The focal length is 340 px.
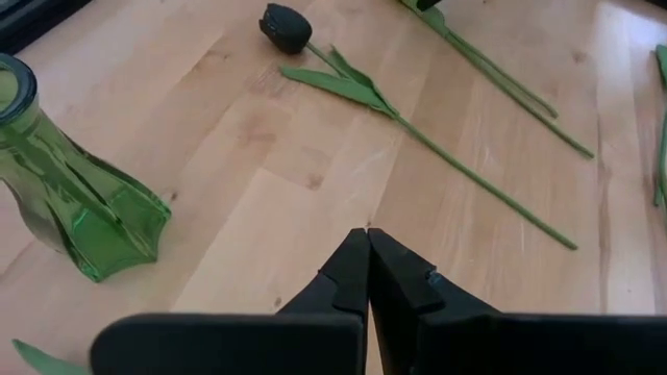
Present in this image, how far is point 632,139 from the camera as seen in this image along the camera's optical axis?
36.5 cm

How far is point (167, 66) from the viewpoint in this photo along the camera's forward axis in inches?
11.04

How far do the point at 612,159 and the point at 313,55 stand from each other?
0.32 meters

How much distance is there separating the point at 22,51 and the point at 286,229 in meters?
0.25

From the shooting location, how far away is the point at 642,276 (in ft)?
0.93

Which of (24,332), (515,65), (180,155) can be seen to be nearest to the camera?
(24,332)

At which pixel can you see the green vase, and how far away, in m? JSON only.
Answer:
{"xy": [73, 208], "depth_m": 0.157}

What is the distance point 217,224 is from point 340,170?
0.331ft

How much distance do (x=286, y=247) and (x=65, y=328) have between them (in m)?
0.13

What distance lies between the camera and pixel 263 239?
23.1cm

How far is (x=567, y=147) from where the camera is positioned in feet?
1.11

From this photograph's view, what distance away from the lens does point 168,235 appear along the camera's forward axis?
0.22 m

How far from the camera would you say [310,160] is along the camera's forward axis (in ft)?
0.88

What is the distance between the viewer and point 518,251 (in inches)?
10.58

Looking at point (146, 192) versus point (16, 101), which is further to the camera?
point (146, 192)

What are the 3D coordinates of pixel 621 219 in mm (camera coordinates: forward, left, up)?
(308, -264, -26)

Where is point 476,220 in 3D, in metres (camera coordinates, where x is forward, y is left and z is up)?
(0.274, -0.114, -0.024)

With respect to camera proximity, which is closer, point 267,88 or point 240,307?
point 240,307
